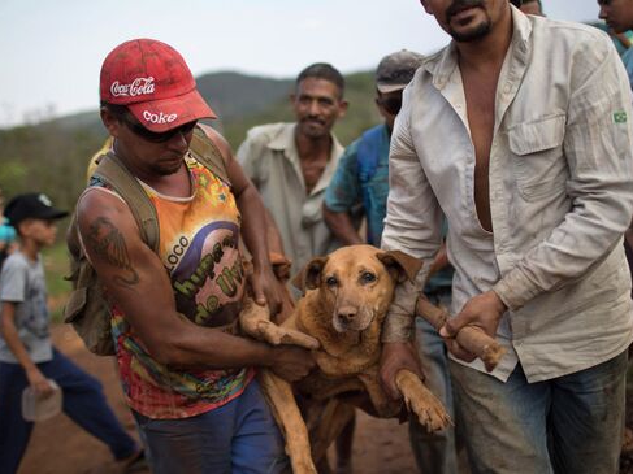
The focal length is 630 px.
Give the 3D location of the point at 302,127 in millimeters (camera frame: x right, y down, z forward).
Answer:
(-111, -857, 4942)

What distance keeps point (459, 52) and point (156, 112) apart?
48.3 inches

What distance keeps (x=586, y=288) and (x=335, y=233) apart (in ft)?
7.77

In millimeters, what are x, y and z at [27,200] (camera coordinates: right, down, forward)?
(-2176, -275, 4808)

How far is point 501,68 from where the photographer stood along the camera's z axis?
2406mm

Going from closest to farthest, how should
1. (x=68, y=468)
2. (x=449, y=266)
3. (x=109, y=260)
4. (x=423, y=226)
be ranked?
(x=109, y=260), (x=423, y=226), (x=449, y=266), (x=68, y=468)

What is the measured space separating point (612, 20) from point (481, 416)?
7.95 feet

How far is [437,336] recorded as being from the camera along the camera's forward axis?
12.2 feet

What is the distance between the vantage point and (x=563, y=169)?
7.61ft

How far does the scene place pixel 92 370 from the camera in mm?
8053

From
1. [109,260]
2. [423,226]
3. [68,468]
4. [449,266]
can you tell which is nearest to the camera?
[109,260]

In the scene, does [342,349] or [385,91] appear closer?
[342,349]

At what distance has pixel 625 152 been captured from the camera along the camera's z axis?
85.7 inches

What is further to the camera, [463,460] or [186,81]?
[463,460]

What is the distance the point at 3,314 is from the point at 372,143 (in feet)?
9.63

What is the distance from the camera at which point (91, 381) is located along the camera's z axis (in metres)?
5.14

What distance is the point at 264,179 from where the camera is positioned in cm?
509

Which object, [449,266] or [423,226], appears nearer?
[423,226]

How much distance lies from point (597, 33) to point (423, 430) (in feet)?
7.51

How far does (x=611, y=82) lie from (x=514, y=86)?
0.33 m

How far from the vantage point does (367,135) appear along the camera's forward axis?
14.0ft

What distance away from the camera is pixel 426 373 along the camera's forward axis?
366 cm

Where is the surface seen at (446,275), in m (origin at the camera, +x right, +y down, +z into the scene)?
(0.80, 0.24, 3.85)
